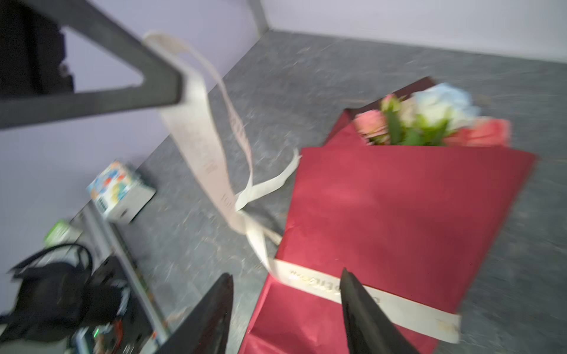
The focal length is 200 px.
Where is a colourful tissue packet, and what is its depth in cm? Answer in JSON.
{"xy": [120, 189], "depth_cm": 43.1}
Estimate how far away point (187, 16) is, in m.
0.55
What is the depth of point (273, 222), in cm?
35.3
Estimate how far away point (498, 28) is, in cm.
36.7
